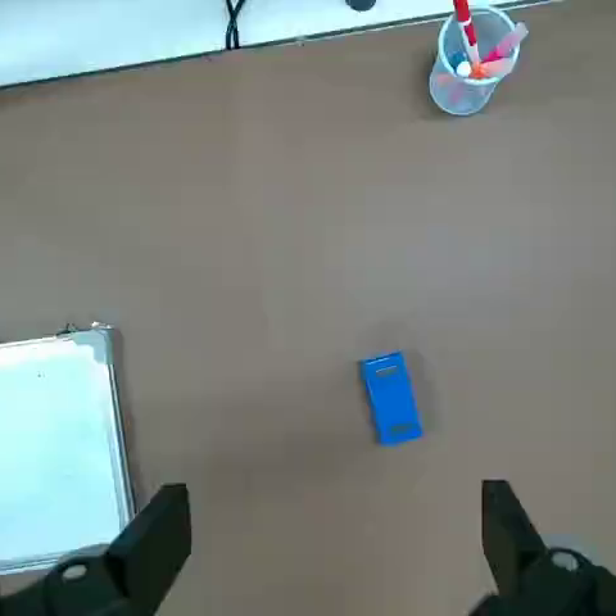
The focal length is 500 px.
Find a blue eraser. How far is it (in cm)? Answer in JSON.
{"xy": [384, 372], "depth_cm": 61.2}
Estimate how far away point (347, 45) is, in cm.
64.1
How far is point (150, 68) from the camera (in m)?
0.642
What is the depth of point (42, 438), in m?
0.637
